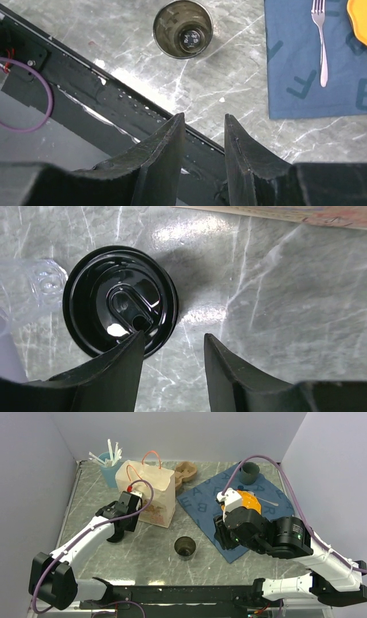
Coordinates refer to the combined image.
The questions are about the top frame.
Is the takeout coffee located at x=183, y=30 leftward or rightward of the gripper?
left
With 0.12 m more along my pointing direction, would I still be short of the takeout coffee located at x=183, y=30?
Yes.
